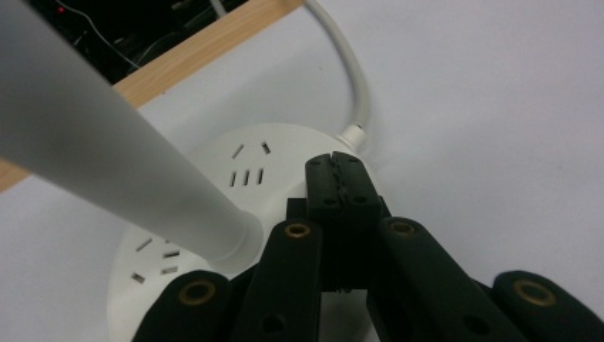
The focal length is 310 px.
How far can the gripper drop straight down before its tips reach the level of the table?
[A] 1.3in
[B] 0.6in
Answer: A
